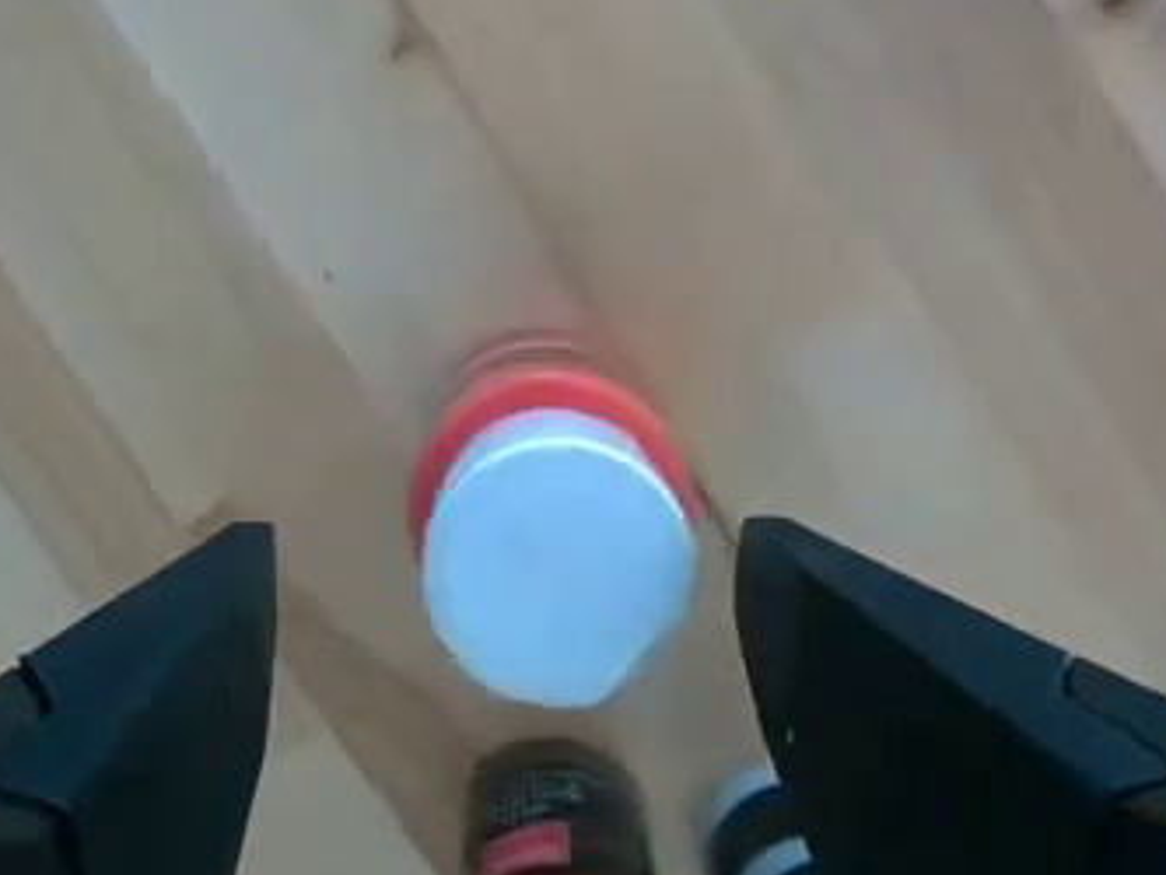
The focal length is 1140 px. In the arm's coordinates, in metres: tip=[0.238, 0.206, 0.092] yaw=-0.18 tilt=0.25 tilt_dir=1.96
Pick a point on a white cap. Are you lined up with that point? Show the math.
White cap: at (558, 537)
Where the gripper would land: (536, 567)
Gap right in the picture ~ 0.003 m
Gap up in the picture ~ 0.003 m
Picture right, in the arm's axes = (cos(yaw), sin(yaw)) = (cos(-0.18), sin(-0.18)) = (0.984, -0.179)
Picture up, in the arm's axes = (-sin(yaw), cos(yaw)) = (0.179, 0.984)
Move = gap right * picture right + gap up * picture up = 0.003 * (0.984, -0.179) + 0.003 * (0.179, 0.984) = (0.003, 0.002) m
New position = tip + move = (0.238, 0.206) + (0.003, 0.002) = (0.241, 0.208) m
Length of the move = sqrt(0.003**2 + 0.002**2) = 0.004 m
Lined up (within 0.02 m)? 0.004 < 0.02, so yes
